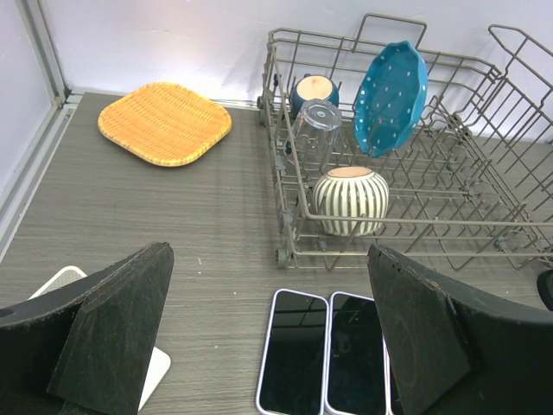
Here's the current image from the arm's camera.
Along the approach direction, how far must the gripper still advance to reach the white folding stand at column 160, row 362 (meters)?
0.027 m
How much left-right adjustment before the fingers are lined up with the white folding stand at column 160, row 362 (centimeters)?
Left: 12.6 cm
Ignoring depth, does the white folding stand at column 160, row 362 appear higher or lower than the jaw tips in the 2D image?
Lower
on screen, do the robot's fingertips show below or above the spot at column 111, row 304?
Above
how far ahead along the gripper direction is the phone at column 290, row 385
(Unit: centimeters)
0.9 cm
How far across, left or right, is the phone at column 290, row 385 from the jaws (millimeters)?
Right: 19 mm
